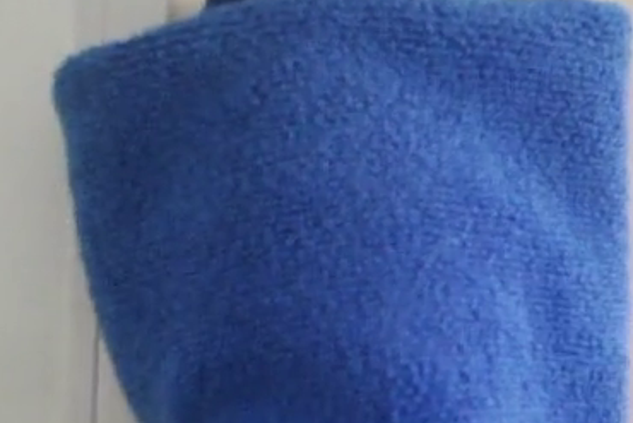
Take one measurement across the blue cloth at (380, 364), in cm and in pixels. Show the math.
Real size ~ 7.2 cm
Edge pixels: (115, 364), (628, 364)
Apparent size = 628 - 115 = 513 px
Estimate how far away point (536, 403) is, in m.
0.11
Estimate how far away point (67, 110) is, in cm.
11.5
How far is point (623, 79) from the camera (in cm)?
12.6
